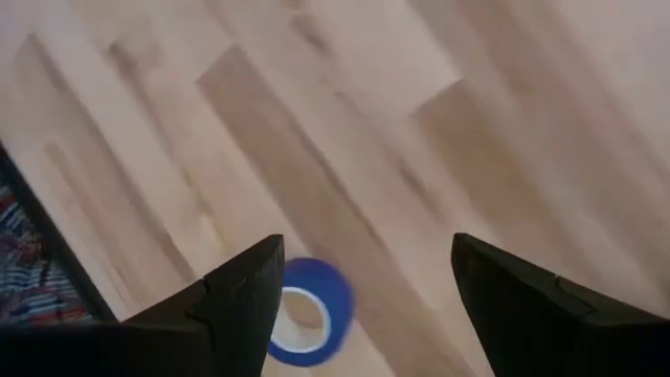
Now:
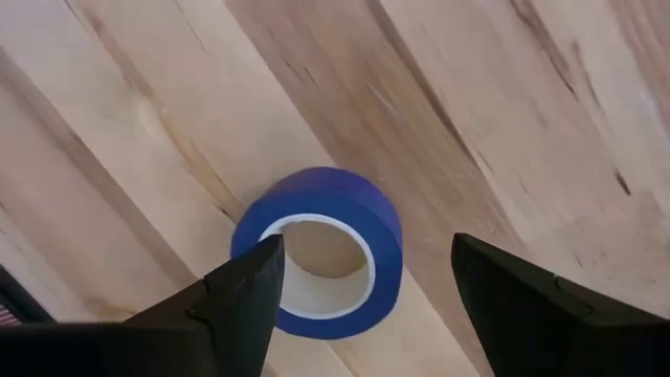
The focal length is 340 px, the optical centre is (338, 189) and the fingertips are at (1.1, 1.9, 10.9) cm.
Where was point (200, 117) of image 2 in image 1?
[237, 227]
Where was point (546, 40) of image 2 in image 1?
[421, 189]
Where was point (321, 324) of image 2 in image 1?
[300, 358]
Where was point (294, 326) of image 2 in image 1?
[282, 356]
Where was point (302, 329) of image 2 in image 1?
[287, 358]
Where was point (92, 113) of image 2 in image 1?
[177, 221]
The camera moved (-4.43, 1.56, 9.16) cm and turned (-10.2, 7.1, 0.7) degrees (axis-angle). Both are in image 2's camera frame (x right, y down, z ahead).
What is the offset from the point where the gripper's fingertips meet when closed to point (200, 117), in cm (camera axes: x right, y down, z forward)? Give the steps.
In image 1: (237, 227)
Lens distortion: small
Without the rotation = (237, 227) rotated by (10.2, -7.1, -0.7) degrees = (190, 168)
Shift in y = 168 - 117 = 51 px
Pixels from centre = 168 - 189 = -21 px
Depth = (focal length * move down - pixels from centre * move ahead) / shift = (340 * 1.56 - (-21) * 9.16) / 51 = (530.4 - (-192.36)) / 51 = 722.76 / 51 = 14.2 cm
Right of the camera = (x - centre x) * depth / focal length = (200 - 338) * 14.2 / 340 = -5.8 cm
Down from the camera = (y - centre y) * depth / focal length = (117 - 189) * 14.2 / 340 = -3.0 cm
From the fingertips = (right, down, depth) - fingertips = (-5.8, -3.0, 14.2) - (1.1, 1.9, 10.9) = (-6.9, -4.9, 3.3) cm
Between the fingers? no
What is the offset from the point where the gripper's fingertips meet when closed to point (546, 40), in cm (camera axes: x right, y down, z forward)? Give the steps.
In image 1: (421, 189)
Lens distortion: small
Without the rotation = (421, 189) rotated by (10.2, -7.1, -0.7) degrees = (378, 128)
Shift in x = 378 - 546 = -168 px
Pixels from centre = 378 - 338 = 40 px
Depth = (focal length * move right - pixels from centre * move ahead) / shift = (340 * (-4.43) - 40 * 9.16) / (-168) = (-1506.2 - 366.4) / (-168) = -1872.6 / (-168) = 11.1 cm
Right of the camera ≈ 6.9 cm
Down from the camera ≈ -5.0 cm
From the fingertips = (right, down, depth) - fingertips = (6.9, -5.0, 11.1) - (1.1, 1.9, 10.9) = (5.8, -6.9, 0.2) cm
Between the fingers? no
